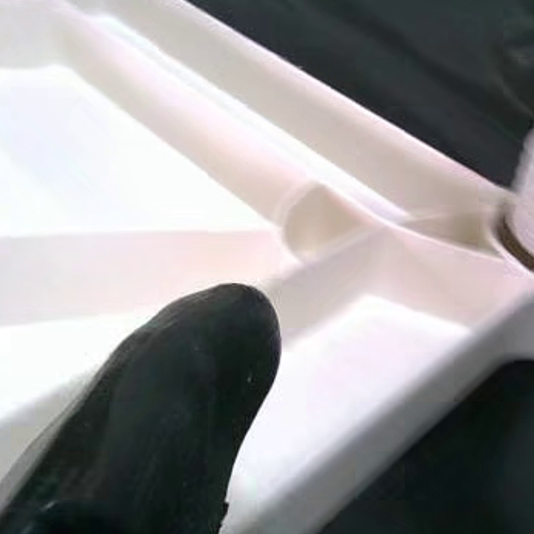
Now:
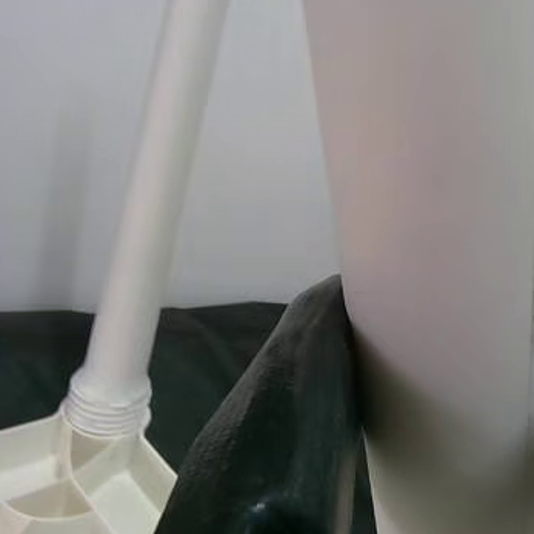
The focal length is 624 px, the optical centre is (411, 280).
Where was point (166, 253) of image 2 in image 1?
out of view
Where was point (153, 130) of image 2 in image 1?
out of view
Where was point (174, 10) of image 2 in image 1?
out of view
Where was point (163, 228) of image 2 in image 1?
out of view
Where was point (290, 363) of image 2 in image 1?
on the gripper
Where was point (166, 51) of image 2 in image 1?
out of view
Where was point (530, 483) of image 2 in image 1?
on the gripper
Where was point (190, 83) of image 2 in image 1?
out of view
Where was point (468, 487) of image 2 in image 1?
moved
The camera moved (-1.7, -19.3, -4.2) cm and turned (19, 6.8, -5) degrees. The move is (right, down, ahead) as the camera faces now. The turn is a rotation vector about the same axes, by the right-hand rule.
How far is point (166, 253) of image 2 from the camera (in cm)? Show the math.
Same point in image 1: out of view, so can't triangulate
Estimated depth ≈ 37.3 cm
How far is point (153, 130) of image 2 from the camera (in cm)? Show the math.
Same point in image 1: out of view, so can't triangulate
Estimated depth ≈ 33.9 cm
